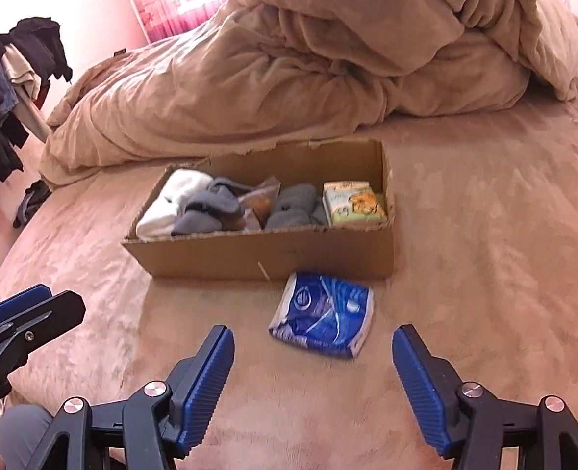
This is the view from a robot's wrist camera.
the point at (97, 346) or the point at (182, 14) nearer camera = point at (97, 346)
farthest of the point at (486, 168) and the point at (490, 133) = point at (490, 133)
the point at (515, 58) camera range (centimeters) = 33.2
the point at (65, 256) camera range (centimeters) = 41.5
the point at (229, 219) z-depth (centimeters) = 25.1
